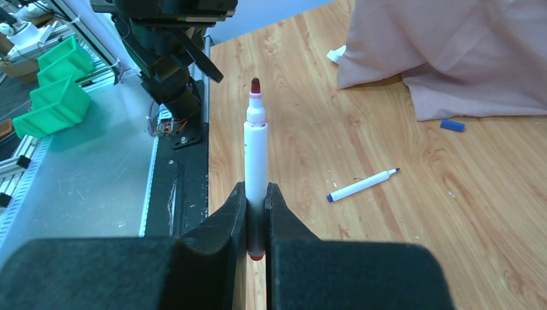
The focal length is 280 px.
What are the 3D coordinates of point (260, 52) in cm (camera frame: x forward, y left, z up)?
(68.1, 2.4, 24.7)

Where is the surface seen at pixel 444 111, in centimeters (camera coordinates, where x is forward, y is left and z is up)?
(41.6, -26.3, 6.3)

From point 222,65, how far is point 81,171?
410 millimetres

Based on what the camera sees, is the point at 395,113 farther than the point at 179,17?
Yes

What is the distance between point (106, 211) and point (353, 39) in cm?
54.0

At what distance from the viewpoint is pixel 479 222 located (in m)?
0.333

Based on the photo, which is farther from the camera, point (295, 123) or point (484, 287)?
point (295, 123)

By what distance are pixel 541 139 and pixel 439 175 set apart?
0.137m

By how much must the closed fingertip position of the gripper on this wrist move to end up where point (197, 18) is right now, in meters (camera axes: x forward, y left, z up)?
(0.009, 0.036, 0.097)

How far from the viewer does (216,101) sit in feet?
2.044

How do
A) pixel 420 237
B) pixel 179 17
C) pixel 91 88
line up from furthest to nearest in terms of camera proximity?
1. pixel 91 88
2. pixel 420 237
3. pixel 179 17

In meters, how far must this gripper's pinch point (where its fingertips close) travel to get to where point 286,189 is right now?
0.295

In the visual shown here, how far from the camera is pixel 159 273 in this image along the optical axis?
0.103ft

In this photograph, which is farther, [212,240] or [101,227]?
[101,227]

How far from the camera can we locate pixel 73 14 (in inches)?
27.45

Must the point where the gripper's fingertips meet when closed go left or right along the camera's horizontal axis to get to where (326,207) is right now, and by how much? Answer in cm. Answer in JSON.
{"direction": "right", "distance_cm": 8.7}

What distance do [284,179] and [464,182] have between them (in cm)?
25.0

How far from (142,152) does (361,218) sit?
46.6cm

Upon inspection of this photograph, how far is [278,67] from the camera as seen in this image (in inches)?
24.59

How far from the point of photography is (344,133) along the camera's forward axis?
0.467 metres

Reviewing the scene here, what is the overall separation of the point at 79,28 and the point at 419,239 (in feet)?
2.955

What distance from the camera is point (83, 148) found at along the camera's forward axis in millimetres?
674

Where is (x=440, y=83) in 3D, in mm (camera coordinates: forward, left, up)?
(455, -281, 115)

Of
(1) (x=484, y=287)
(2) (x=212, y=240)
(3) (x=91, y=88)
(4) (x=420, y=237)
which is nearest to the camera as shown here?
(2) (x=212, y=240)

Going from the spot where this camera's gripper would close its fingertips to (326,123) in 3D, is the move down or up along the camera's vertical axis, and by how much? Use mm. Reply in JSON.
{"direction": "up", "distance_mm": 72}

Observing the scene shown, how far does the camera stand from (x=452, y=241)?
1.086 ft

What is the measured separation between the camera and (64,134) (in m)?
0.735
